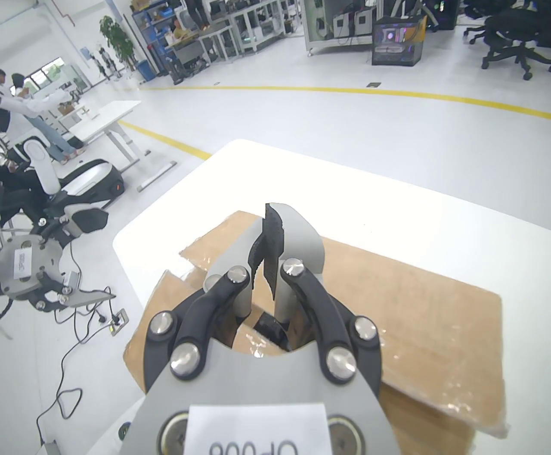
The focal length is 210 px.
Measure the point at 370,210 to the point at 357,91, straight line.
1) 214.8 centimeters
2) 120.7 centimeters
1
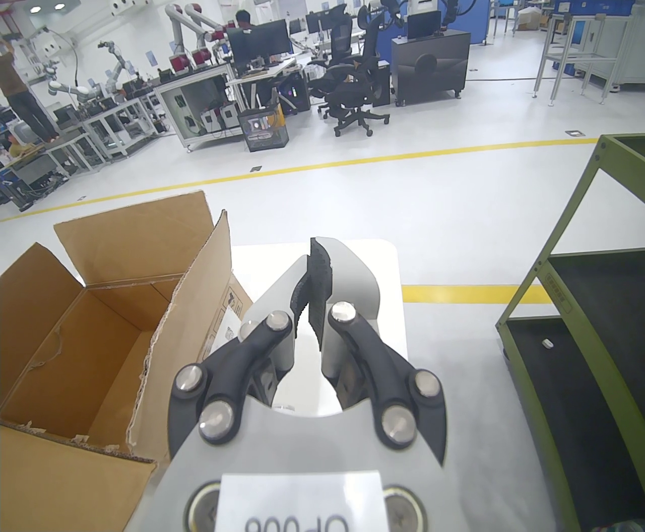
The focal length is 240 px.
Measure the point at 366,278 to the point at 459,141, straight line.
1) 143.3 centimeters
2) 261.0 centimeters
2
